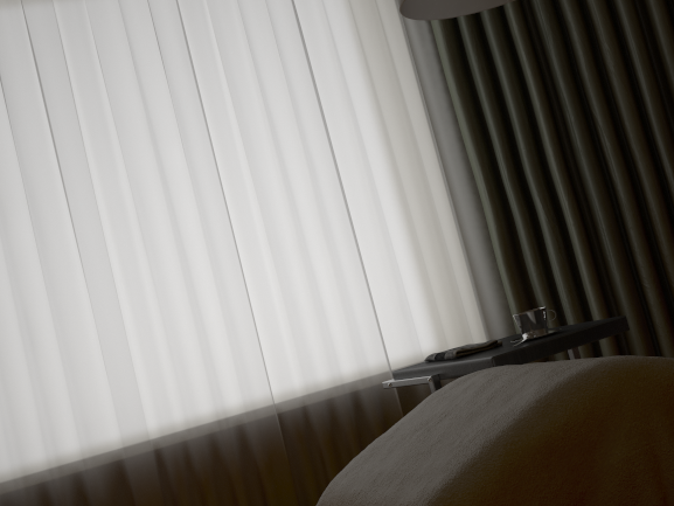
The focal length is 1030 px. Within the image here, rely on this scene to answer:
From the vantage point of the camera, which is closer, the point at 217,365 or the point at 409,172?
the point at 217,365

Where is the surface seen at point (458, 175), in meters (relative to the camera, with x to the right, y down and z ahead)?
(0.47, -0.30, 4.02)

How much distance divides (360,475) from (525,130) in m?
1.97

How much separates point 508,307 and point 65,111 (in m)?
1.81

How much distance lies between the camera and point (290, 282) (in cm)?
372

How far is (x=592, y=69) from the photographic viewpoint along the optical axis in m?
3.74

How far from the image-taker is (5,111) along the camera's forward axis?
349 centimetres

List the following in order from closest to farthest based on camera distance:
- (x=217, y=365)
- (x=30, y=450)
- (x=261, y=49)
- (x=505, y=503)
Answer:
1. (x=505, y=503)
2. (x=30, y=450)
3. (x=217, y=365)
4. (x=261, y=49)

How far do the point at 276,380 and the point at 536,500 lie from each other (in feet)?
6.22

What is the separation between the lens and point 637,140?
3700 millimetres

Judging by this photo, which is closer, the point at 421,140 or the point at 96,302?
the point at 96,302

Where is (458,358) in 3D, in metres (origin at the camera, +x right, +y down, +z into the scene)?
(0.35, 0.30, 2.98)

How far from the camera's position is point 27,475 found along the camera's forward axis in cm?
333

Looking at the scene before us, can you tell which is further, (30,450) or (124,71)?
(124,71)

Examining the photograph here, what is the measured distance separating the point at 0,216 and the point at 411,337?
1.52 m

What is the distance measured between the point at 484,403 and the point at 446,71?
6.92 feet

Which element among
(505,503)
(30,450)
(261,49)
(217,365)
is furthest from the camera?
(261,49)

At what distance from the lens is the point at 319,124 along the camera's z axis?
385cm

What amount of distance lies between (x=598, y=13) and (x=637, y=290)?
1.02 m

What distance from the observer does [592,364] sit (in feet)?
6.64

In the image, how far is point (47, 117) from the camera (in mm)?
3524

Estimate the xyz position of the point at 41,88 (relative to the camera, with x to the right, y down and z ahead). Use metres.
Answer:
(-1.02, -0.57, 3.53)

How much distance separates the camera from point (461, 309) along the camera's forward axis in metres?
3.91
